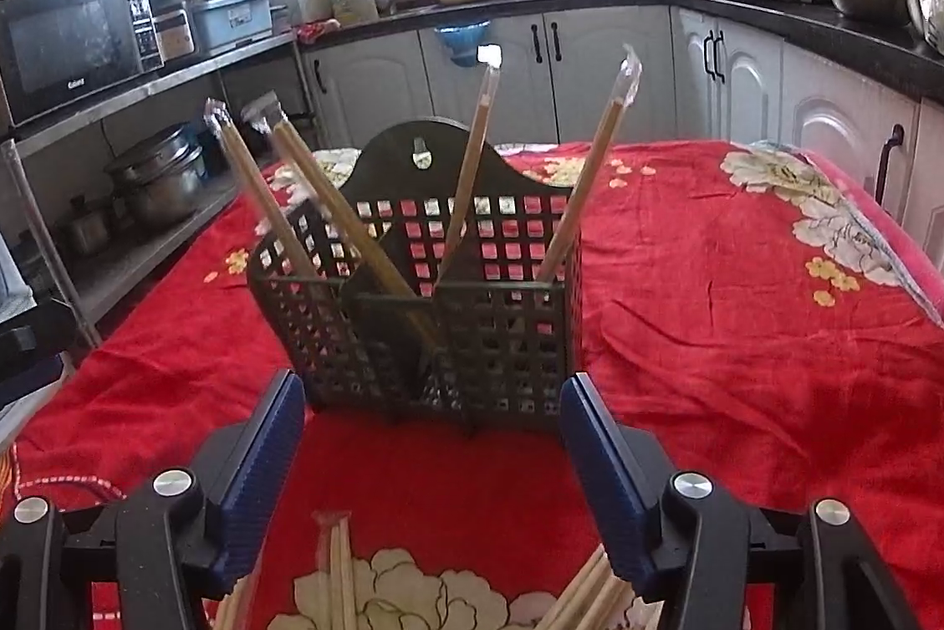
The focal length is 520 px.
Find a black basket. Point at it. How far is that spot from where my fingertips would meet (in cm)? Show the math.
Where the fingertips would meet: pixel (436, 397), depth ≈ 12.9 cm
Black basket: pixel (499, 364), depth ≈ 25.5 cm
Forward = object depth − fingertip depth = 25.5 − 12.9 = 12.6 cm
Right of the fingertips ≈ 3.3 cm
Down from the fingertips ≈ 1.8 cm
Total distance = √(forward² + right² + down²) = √(12.6² + 3.3² + 1.8²) = 13.1 cm
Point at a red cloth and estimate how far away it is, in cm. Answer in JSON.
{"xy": [787, 376], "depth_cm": 24.1}
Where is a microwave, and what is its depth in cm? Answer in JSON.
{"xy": [20, 58], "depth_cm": 67.8}
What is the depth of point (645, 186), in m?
0.494
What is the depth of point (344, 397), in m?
0.317
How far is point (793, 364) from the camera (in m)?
0.247
